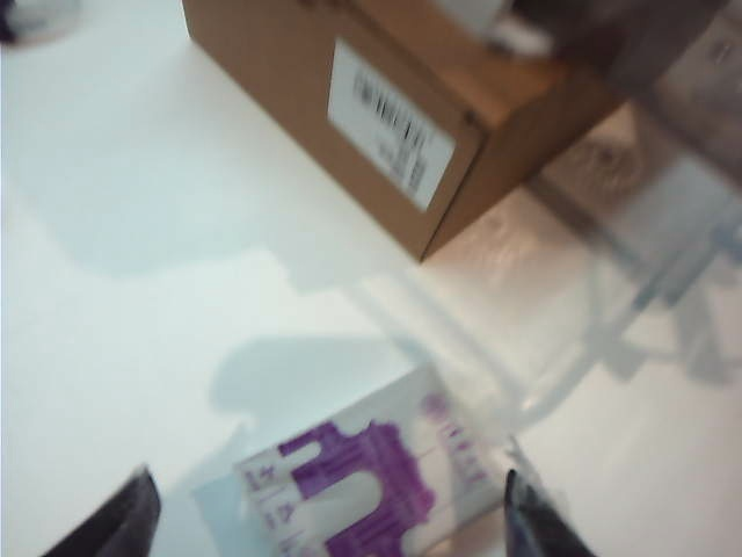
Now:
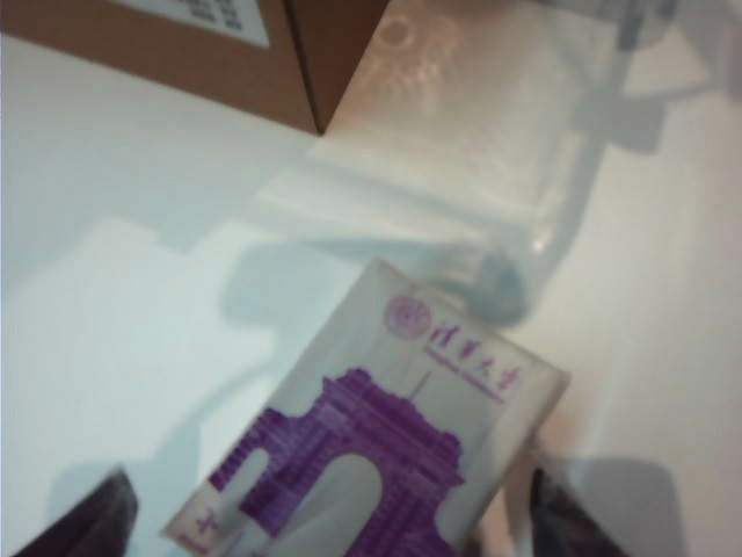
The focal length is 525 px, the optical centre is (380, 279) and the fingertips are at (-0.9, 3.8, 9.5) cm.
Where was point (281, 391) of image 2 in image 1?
[341, 414]
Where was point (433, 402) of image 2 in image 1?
[430, 466]
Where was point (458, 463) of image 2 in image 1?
[429, 511]
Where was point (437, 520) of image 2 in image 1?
[403, 538]
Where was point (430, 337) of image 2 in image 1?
[443, 427]
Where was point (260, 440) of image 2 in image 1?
[318, 437]
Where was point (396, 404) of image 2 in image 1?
[408, 457]
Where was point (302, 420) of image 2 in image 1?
[348, 438]
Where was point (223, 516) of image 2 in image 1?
[278, 472]
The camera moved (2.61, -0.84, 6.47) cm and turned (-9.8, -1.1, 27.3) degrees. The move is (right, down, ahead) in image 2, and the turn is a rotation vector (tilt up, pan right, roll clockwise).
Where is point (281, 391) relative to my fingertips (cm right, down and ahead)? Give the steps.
Match in image 1: (341, 414)
Lens distortion: small
With the camera's turn undone = (341, 414) rotated by (9.8, 1.1, -27.3) degrees = (395, 325)
Disparity in x = 395 - 281 = 114 px
Pixels from centre = 395 - 380 = 15 px
Depth = (focal length * move right - pixels from centre * move ahead) / disparity = (525 * 2.61 - 15 * 6.47) / 114 = (1370.25 - 97.05) / 114 = 1273.2 / 114 = 11.2 cm
Right of the camera = (x - centre x) * depth / focal length = (281 - 380) * 11.2 / 525 = -2.1 cm
Down from the camera = (y - centre y) * depth / focal length = (391 - 279) * 11.2 / 525 = 2.4 cm
Offset = (right, down, depth) - fingertips = (-2.1, 2.4, 11.2) - (-0.9, 3.8, 9.5) = (-1.2, -1.4, 1.7) cm
Is that point where the fingertips would close? no
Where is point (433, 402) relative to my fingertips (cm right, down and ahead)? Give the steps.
Match in image 1: (430, 466)
Lens distortion: small
With the camera's turn undone = (430, 466) rotated by (9.8, 1.1, -27.3) degrees = (495, 330)
Disparity in y = 330 - 402 = -72 px
Pixels from centre = 330 - 279 = 51 px
Depth = (focal length * move down - pixels from centre * move ahead) / disparity = (525 * (-0.84) - 51 * 6.47) / (-72) = (-441 - 329.97) / (-72) = -770.97 / (-72) = 10.7 cm
Right of the camera = (x - centre x) * depth / focal length = (433 - 380) * 10.7 / 525 = 1.1 cm
Down from the camera = (y - centre y) * depth / focal length = (402 - 279) * 10.7 / 525 = 2.5 cm
Offset = (right, down, depth) - fingertips = (1.1, 2.5, 10.7) - (-0.9, 3.8, 9.5) = (2.0, -1.3, 1.2) cm
Is that point where the fingertips would close? no
